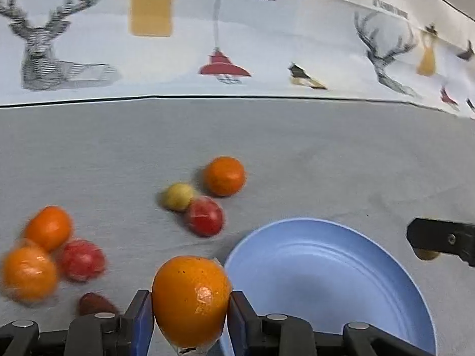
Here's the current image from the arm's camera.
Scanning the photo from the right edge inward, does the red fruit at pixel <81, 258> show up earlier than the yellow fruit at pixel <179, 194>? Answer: no
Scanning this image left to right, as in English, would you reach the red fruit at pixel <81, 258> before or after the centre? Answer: before
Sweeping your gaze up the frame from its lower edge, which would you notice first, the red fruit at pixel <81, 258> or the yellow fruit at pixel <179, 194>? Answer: the red fruit
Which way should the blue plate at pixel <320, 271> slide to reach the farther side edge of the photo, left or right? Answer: left
